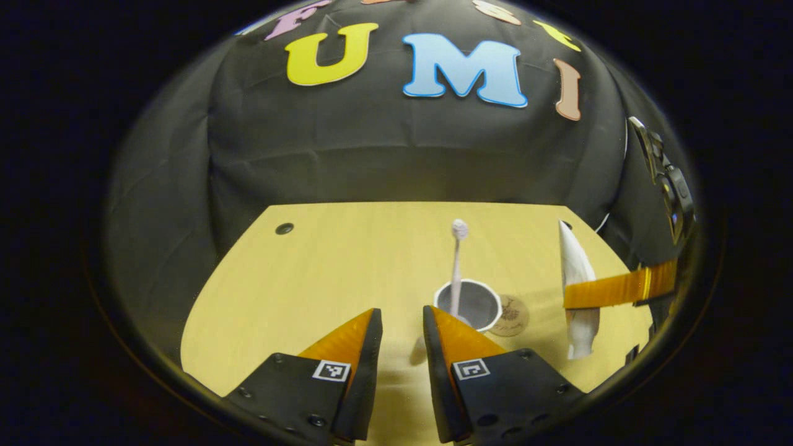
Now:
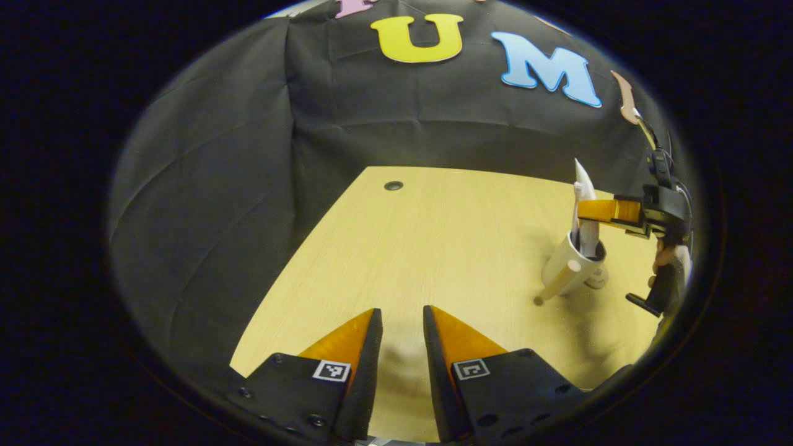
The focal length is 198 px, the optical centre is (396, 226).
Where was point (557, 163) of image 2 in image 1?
[468, 180]
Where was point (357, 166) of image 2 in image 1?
[264, 205]
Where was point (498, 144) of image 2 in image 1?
[399, 168]
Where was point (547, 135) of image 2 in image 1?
[458, 149]
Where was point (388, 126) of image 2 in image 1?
[287, 160]
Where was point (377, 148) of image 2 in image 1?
[279, 184]
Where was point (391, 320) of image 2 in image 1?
hidden
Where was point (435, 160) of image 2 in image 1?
[334, 192]
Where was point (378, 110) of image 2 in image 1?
[277, 143]
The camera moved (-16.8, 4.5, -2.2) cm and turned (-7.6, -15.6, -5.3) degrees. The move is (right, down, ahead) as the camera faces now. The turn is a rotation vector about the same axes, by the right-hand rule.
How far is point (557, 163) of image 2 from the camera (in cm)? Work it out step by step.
Match in image 1: (468, 180)
Lens distortion: too large to triangulate
Depth: about 53.0 cm
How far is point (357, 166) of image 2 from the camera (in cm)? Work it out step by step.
Match in image 1: (264, 205)
Lens distortion: too large to triangulate
Depth: about 82.9 cm
